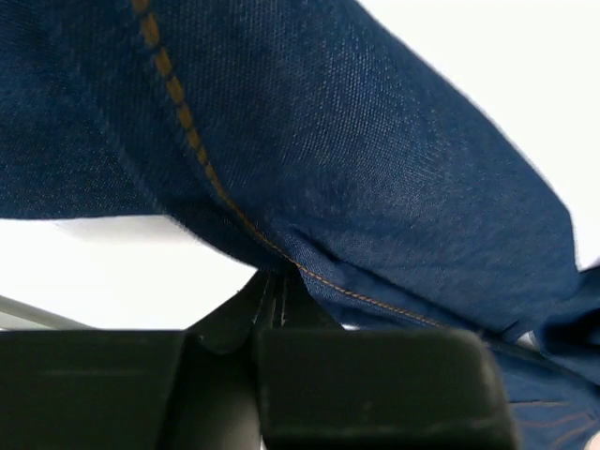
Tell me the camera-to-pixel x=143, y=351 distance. 1.3 inches
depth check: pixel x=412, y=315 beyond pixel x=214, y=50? yes
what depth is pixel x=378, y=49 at 3.6 inches
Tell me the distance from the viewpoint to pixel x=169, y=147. 3.9 inches
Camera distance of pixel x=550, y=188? 5.7 inches
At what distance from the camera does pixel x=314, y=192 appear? 4.7 inches
